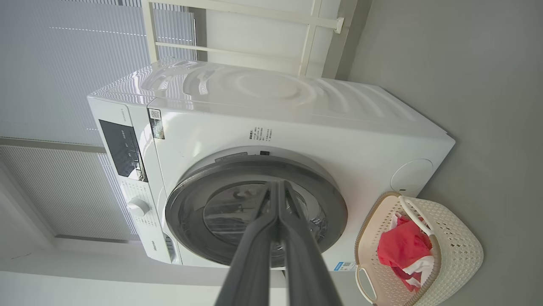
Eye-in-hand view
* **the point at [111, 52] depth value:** 115.6 cm
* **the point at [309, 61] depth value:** 111.3 cm
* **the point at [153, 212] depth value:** 56.8 cm
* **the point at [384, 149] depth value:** 44.6 cm
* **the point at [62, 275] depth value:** 173.0 cm
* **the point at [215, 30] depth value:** 104.5 cm
